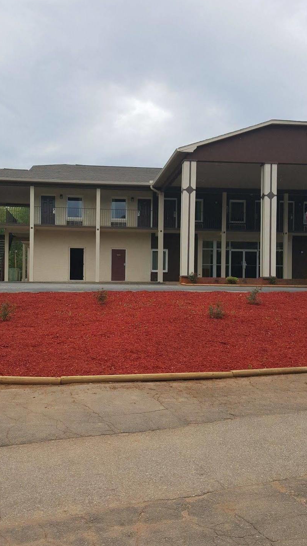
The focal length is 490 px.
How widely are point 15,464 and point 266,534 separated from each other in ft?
7.78

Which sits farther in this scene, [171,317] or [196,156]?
[196,156]

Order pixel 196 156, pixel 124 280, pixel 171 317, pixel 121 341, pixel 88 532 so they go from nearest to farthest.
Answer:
1. pixel 88 532
2. pixel 121 341
3. pixel 171 317
4. pixel 196 156
5. pixel 124 280

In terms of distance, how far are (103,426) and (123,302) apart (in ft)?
25.5

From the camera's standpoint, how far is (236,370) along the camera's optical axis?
8.34m

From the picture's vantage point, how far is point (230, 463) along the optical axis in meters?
4.73

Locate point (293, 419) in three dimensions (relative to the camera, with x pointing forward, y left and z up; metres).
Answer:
(6.07, -1.74, -1.82)

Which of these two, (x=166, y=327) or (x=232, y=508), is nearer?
(x=232, y=508)

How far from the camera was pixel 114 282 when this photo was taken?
95.0 ft

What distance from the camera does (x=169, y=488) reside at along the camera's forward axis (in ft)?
13.5

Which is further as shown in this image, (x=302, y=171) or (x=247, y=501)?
(x=302, y=171)

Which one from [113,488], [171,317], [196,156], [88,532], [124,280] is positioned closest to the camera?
[88,532]

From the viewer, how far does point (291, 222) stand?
3287cm

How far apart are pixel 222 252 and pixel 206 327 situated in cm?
2136

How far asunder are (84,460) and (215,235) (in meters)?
29.0

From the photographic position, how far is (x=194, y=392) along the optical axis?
7239mm

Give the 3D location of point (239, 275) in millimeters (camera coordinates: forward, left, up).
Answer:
(33159, -5817, -144)

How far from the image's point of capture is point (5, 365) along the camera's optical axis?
796 centimetres

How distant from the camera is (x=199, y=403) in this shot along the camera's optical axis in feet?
21.8

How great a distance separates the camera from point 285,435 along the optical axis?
553 centimetres

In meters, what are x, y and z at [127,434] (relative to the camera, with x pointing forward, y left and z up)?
(5.40, 0.29, -1.80)

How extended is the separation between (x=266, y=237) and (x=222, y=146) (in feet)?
17.1

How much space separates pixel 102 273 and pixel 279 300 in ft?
60.2
